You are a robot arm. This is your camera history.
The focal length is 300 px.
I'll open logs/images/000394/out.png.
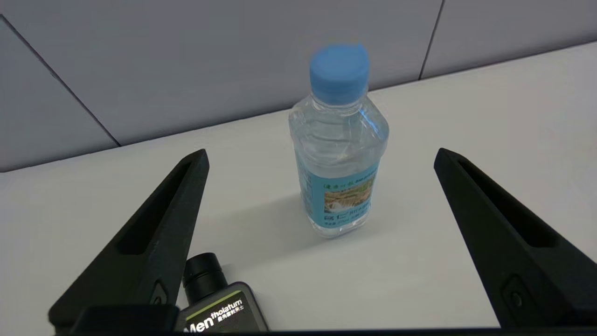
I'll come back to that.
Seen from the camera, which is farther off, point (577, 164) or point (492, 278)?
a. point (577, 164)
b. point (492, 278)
a
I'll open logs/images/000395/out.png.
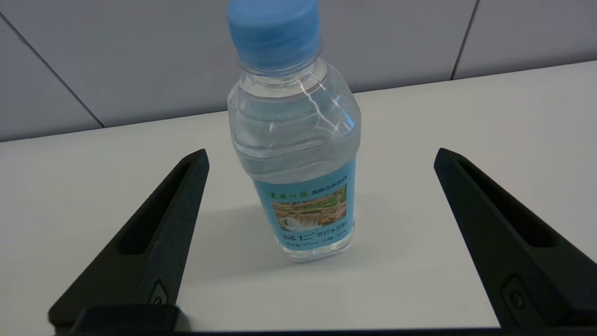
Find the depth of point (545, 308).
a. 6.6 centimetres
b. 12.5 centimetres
a
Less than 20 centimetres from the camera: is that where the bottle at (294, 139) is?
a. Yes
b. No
a
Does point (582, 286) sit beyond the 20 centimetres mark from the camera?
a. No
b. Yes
a
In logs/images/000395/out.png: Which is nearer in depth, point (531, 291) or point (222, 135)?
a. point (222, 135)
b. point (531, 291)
b
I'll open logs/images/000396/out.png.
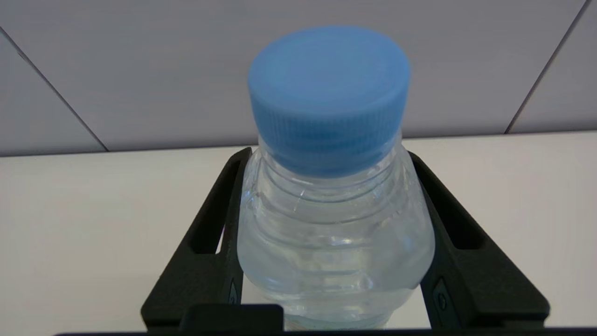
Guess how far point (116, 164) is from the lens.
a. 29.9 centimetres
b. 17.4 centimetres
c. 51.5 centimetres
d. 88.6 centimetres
a
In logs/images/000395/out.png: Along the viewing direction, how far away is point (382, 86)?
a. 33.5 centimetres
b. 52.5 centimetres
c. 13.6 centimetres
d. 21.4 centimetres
a
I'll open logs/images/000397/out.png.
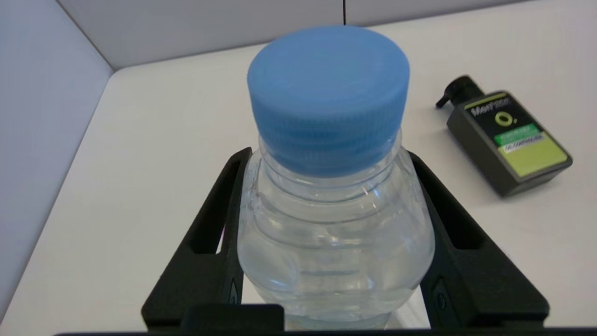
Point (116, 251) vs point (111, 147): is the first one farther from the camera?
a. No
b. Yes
a
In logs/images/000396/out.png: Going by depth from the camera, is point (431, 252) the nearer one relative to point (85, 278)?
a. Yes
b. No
a
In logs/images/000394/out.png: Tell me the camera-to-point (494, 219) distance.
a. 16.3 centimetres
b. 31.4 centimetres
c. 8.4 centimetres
c
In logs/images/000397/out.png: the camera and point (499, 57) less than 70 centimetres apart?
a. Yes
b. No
a
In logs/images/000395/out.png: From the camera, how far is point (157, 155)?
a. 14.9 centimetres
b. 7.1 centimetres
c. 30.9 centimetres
c
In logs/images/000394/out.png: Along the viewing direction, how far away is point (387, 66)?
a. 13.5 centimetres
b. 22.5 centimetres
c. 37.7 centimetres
c
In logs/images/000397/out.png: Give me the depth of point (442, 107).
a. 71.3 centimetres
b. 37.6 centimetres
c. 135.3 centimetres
b
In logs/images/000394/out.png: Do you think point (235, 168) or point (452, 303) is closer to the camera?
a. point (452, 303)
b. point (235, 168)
a
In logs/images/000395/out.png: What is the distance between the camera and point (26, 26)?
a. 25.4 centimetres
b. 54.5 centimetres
a
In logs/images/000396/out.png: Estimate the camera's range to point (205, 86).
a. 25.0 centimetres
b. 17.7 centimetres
a
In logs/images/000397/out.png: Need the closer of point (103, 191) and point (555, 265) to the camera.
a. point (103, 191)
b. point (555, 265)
b
